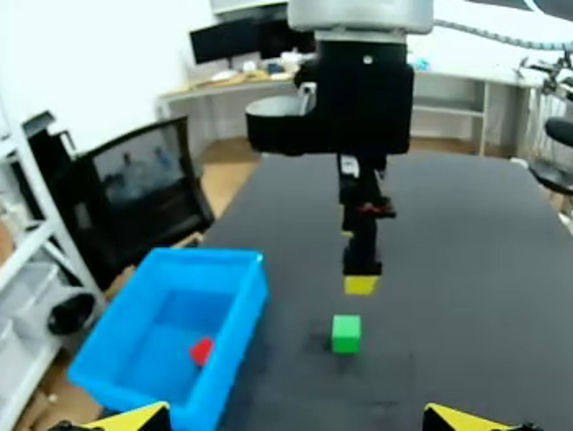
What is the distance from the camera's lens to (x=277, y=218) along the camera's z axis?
637mm

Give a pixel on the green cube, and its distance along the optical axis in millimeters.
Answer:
(346, 335), 353 millimeters

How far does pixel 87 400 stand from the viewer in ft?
3.57

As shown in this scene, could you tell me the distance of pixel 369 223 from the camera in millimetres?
225

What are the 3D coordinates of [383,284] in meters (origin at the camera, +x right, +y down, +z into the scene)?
(0.134, 0.092, 0.454)

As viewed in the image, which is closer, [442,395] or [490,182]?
[442,395]

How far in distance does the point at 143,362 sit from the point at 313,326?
8.74 inches

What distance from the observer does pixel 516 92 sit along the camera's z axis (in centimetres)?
244.6

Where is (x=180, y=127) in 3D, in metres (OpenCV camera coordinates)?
(-0.363, -0.317, 1.142)

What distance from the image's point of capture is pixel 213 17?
3.08 meters

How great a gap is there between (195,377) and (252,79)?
8.063 feet

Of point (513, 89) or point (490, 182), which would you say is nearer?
point (490, 182)

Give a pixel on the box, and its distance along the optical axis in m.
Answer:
(126, 374), 0.364 m

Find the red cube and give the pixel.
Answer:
(202, 349)

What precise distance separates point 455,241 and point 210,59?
3005 mm

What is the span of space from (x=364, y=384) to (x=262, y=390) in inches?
4.32

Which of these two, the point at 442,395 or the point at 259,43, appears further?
the point at 259,43

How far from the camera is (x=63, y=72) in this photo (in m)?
1.67

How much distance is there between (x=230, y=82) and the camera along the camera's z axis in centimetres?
251.4

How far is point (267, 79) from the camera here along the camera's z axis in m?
2.40
